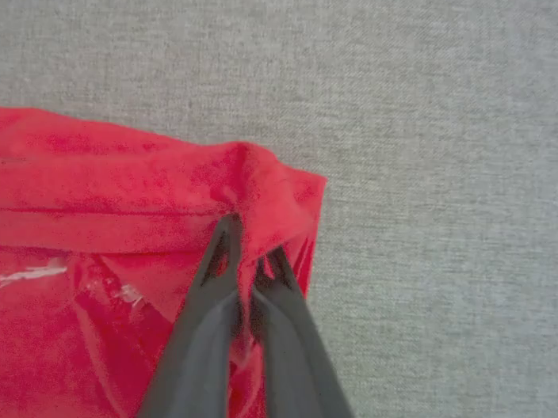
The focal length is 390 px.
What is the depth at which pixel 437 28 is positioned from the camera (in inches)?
5.51

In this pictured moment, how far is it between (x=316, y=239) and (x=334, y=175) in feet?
0.07

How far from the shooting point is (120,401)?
0.12 metres

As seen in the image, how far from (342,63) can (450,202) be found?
6.0 centimetres

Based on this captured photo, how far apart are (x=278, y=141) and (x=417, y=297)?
0.230 feet

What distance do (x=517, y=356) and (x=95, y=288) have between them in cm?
14.3

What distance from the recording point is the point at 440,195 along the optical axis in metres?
0.14

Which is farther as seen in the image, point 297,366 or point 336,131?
point 336,131

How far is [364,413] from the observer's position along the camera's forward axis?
13.9cm

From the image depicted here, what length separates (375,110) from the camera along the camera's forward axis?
137 millimetres

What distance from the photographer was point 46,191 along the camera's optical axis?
0.11 m

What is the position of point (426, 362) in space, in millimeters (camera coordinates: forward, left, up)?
(141, -49, -52)

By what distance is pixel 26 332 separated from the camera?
121 mm

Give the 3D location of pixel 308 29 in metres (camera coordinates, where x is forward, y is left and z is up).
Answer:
(0.136, -0.011, 0.063)

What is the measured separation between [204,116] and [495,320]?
12.0 centimetres

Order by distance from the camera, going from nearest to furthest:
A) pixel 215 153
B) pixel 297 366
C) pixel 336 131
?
pixel 297 366
pixel 215 153
pixel 336 131

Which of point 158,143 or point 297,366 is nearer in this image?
point 297,366

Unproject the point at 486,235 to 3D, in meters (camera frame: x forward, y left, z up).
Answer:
(0.141, -0.069, -0.009)

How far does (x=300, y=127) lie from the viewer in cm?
13.5

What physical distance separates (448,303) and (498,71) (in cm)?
8.1

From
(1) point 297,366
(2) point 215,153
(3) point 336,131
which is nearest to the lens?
(1) point 297,366

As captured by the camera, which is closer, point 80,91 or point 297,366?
point 297,366

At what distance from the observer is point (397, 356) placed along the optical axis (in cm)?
14.0
